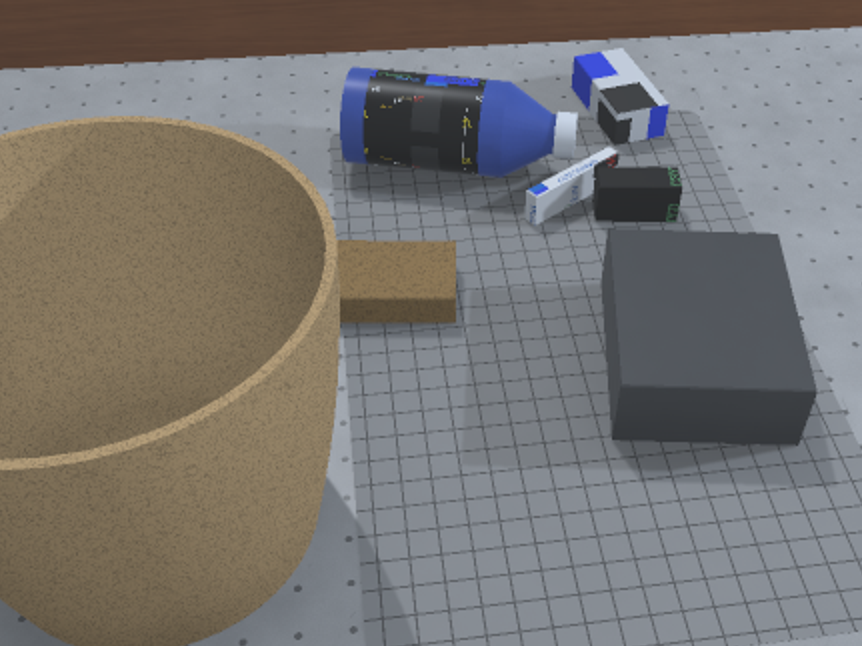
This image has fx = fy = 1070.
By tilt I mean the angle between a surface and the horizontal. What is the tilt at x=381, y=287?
Around 1°

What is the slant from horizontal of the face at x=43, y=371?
Around 79°

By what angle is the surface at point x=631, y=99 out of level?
Around 1°

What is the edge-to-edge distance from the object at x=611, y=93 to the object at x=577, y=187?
Around 34 mm

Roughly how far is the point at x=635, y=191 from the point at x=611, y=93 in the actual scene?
Around 108 mm

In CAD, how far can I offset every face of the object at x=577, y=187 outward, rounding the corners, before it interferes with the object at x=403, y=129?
Around 6 mm

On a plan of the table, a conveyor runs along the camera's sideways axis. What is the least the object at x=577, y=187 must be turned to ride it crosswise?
Around 53°

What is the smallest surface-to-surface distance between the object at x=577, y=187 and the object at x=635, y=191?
Around 5 mm

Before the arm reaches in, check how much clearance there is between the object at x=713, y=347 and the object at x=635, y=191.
Around 59 mm

